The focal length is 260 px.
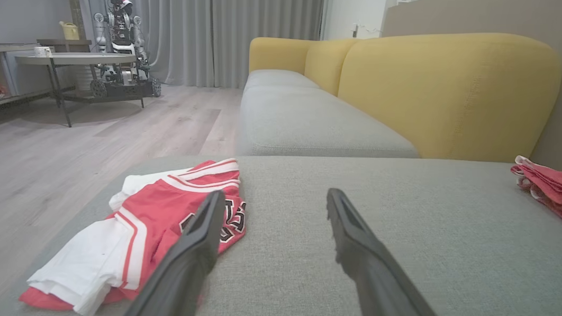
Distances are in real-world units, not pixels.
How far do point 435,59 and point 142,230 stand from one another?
92.1 cm

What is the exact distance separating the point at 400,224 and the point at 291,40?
2.682 metres

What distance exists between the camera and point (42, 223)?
2.759 ft

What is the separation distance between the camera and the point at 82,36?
2537 mm

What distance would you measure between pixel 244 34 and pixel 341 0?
1340mm

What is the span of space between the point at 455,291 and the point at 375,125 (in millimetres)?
736

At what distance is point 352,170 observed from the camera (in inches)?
19.89

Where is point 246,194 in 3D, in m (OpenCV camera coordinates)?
(-0.055, 0.057, 0.402)

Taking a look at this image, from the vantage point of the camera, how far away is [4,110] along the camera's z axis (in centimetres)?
196.7

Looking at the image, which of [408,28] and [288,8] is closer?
[408,28]

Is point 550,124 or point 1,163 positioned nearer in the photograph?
point 550,124

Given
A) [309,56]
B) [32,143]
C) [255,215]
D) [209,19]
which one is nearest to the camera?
[255,215]

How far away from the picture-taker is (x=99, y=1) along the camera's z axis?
291.0 cm

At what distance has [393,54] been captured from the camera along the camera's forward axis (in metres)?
1.060

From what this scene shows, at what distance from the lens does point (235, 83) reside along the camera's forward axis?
358.5cm

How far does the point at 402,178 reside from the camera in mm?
485

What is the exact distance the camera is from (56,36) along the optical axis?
7.918ft

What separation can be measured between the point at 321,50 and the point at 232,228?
2044 mm

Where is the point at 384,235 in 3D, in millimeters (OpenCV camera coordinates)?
(132, 99, 335)

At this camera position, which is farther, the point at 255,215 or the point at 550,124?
the point at 550,124

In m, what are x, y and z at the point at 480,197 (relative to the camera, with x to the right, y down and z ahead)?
(0.334, 0.067, 0.437)

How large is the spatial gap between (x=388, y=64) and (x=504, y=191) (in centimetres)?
76.0

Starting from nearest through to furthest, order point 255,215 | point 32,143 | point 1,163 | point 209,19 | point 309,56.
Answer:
point 255,215 < point 1,163 < point 32,143 < point 309,56 < point 209,19
